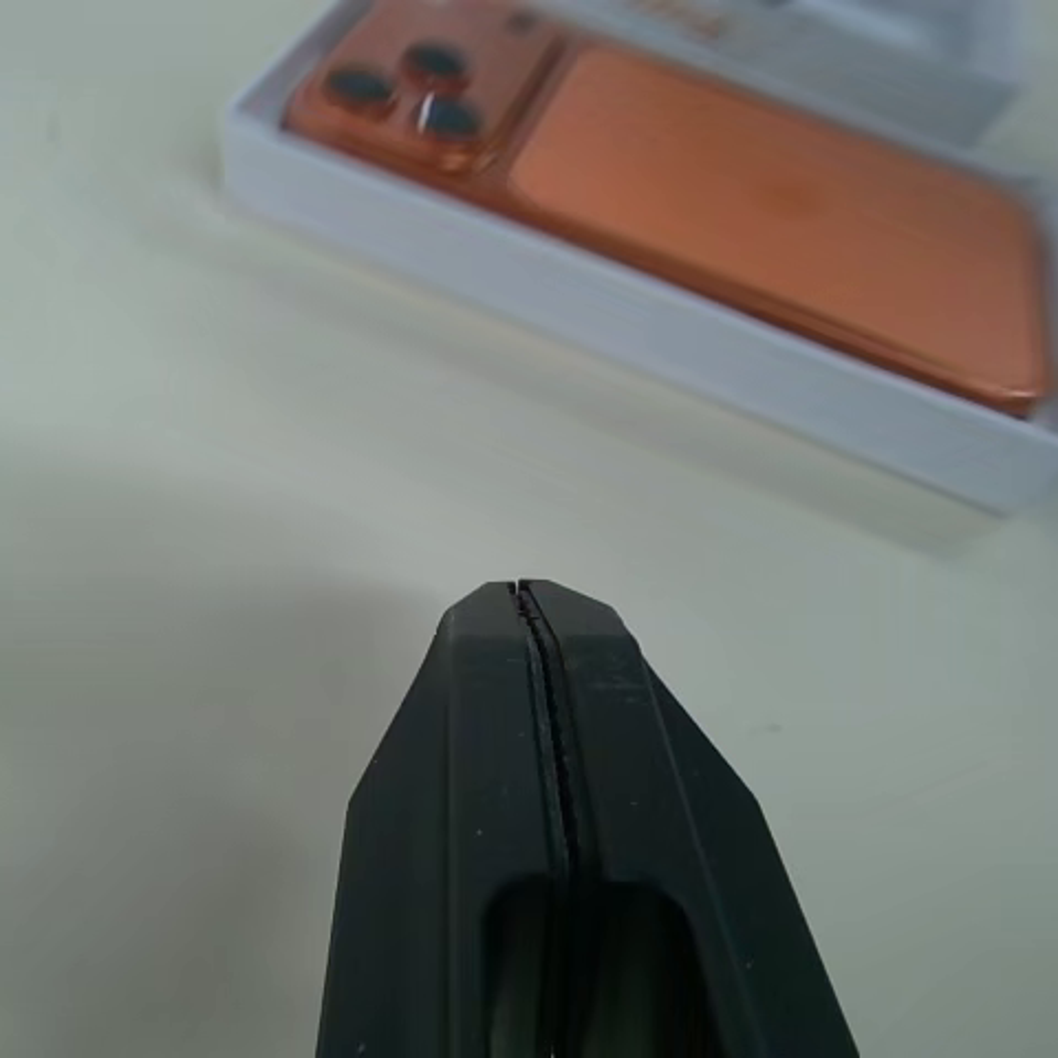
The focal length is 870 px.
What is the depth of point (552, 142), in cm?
16.6
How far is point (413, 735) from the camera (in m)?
0.071
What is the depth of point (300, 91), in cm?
16.4
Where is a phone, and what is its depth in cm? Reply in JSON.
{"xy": [552, 104], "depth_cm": 17.3}
